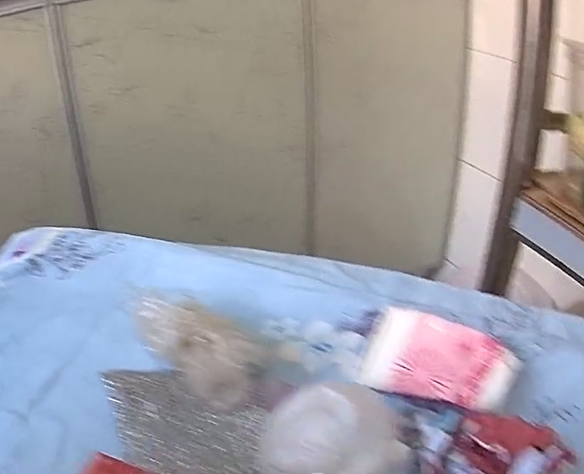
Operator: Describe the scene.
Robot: A cloth-covered table holds a jumble of packets, bags and other small items, mostly near the bottom of the view. Behind it are dull greenish panels and a white tiled wall, with part of a brown-framed shelf at the right. The picture is somewhat blurry.
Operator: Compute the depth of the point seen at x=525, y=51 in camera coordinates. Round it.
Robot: 45 cm
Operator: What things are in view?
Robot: A table with a light blue cloth, a pink and white packet, some clear plastic bags, a silvery sheet, red items, and part of a rack or shelf.
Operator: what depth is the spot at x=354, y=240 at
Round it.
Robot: 108 cm
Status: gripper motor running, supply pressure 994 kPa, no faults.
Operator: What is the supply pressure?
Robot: 994 kPa
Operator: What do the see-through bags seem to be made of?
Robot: They seem to be made of thin, clear plastic.
